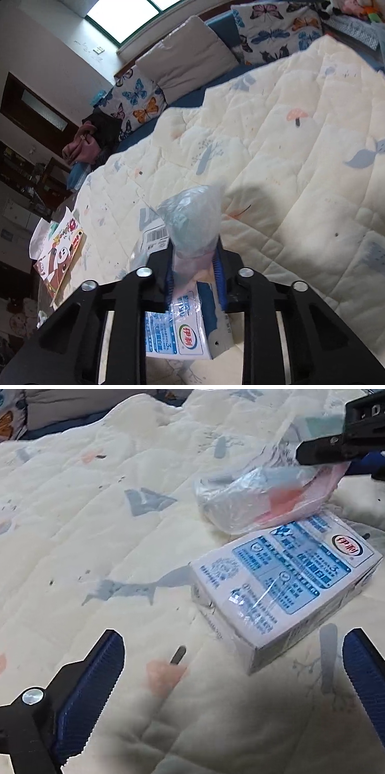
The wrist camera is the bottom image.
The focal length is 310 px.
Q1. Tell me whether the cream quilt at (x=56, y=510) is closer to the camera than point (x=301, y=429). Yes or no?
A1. No.

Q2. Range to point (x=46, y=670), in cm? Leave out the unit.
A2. 18.3

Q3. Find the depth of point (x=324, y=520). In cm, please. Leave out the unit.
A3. 18.8

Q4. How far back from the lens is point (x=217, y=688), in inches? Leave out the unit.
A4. 6.8

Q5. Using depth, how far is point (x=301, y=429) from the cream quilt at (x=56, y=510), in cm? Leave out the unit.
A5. 22.6

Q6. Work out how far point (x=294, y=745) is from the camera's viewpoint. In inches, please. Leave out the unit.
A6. 5.8

